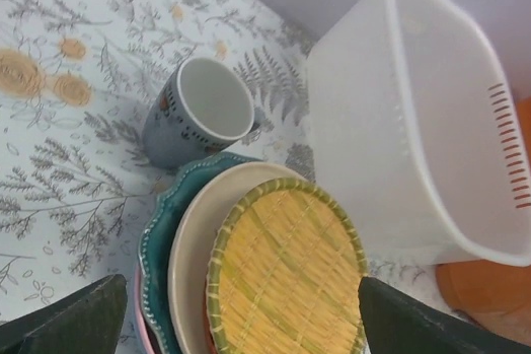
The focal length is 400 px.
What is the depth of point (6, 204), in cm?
27.0
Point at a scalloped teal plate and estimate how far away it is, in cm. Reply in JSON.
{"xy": [196, 174], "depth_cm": 30.6}
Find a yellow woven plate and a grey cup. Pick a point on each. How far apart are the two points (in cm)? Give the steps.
Yellow woven plate: at (288, 264), depth ~ 32.1 cm
Grey cup: at (214, 114), depth ~ 33.4 cm
Gap in the image plane ~ 13.9 cm
Depth gap = 33.4 - 32.1 = 1.3 cm
Distance = sqrt(gap in the image plane**2 + depth gap**2) = sqrt(13.9**2 + 1.3**2) = 14.0 cm
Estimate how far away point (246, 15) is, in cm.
47.7
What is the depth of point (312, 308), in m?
0.33
